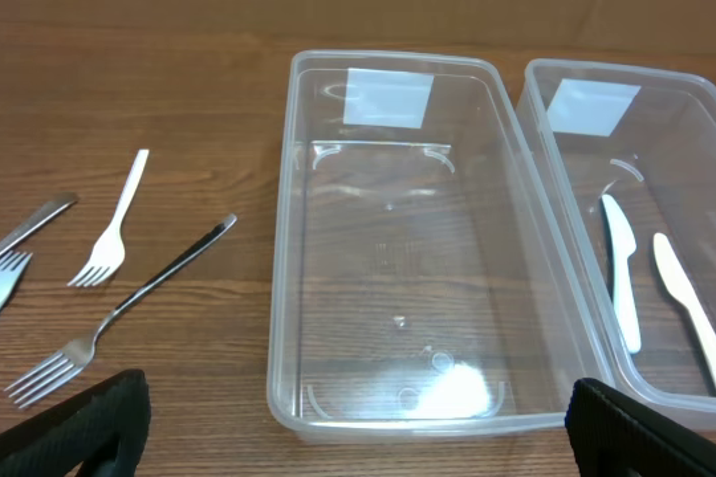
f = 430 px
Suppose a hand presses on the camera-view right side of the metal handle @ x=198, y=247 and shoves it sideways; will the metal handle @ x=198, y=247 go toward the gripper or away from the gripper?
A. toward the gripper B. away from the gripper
B. away from the gripper
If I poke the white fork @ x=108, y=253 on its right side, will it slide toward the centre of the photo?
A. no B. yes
A. no
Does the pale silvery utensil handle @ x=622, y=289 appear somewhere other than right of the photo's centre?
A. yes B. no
B. no
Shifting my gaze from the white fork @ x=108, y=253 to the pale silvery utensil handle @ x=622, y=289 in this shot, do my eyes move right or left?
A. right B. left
A. right
